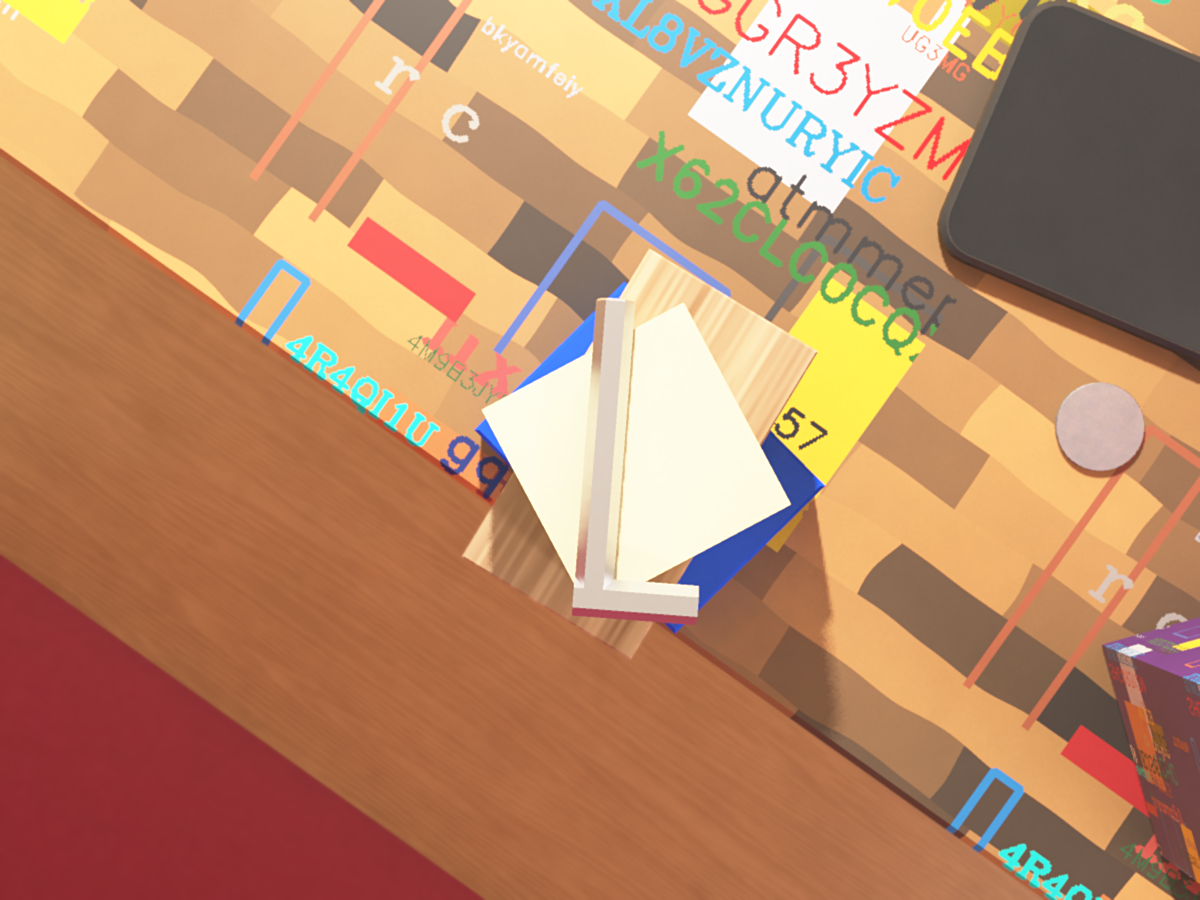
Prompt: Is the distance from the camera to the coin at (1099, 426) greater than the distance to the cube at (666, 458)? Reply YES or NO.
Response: YES

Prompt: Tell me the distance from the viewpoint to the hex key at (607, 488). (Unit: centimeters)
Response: 42.5cm

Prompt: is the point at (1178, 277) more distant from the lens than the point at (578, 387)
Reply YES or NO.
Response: YES

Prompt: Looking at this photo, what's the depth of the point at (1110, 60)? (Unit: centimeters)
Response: 55.2cm

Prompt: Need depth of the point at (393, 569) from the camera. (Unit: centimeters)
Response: 150.6cm

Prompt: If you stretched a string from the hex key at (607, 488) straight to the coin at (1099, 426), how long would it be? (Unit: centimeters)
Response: 19.3cm

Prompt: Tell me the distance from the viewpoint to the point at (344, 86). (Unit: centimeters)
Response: 56.1cm

